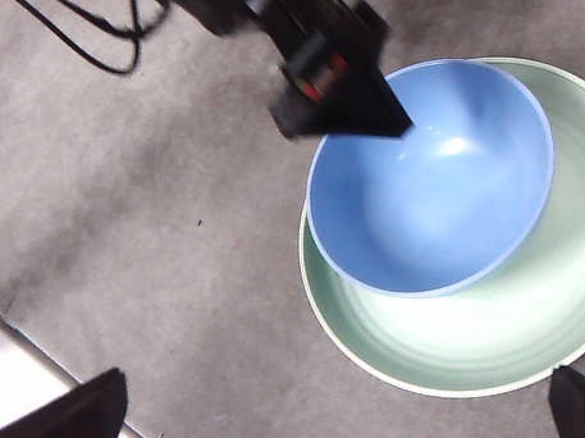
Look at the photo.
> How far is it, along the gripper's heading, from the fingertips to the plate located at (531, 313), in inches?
Approx. 6.8 in
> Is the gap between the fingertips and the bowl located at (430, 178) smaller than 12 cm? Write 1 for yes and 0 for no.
0
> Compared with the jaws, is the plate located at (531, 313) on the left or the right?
Right
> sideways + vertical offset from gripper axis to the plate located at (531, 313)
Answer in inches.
Right by 4.1 in; down by 2.9 in
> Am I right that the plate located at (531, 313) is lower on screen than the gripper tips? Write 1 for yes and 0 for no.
0
